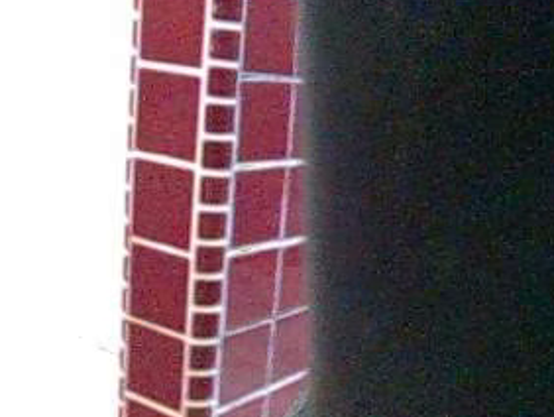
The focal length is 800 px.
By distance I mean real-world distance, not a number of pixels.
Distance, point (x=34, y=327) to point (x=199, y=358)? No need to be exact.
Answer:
Roughly 0.16m in a straight line.
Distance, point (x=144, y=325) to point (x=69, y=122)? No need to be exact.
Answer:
Roughly 0.13m in a straight line.
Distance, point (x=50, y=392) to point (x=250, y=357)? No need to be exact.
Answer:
Roughly 0.16m in a straight line.
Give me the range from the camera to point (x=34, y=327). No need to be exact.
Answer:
0.56m.
